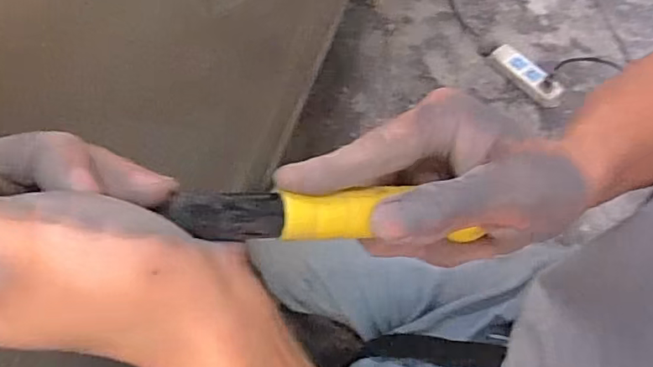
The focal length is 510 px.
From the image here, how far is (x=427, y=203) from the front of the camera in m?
0.217

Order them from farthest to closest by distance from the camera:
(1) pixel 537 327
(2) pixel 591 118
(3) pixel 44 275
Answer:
(1) pixel 537 327, (2) pixel 591 118, (3) pixel 44 275

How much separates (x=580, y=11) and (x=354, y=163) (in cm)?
121.7

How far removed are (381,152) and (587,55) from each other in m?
1.109

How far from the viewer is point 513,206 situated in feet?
0.705

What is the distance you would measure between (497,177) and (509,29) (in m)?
1.095

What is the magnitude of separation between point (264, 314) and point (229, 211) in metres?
0.042

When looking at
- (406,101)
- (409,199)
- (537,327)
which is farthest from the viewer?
(406,101)

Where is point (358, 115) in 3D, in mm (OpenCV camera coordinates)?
(70, -147, 1107)

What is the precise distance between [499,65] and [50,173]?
108.9 centimetres

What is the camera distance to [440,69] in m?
1.149

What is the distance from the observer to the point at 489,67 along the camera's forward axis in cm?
112.0

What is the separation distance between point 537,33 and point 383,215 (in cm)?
111.9

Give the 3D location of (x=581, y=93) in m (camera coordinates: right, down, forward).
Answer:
(0.544, -0.193, 1.100)

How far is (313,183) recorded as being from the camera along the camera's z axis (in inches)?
8.30

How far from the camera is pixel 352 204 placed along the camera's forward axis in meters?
0.221

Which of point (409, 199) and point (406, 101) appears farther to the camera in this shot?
point (406, 101)

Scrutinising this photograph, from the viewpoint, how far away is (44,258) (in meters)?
0.144

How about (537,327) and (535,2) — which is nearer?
(537,327)

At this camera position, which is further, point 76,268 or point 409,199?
point 409,199

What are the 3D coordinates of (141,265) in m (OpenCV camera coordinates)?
(-0.055, 0.024, 0.154)

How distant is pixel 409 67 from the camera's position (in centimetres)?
114.9

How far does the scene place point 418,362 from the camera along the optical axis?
548 millimetres
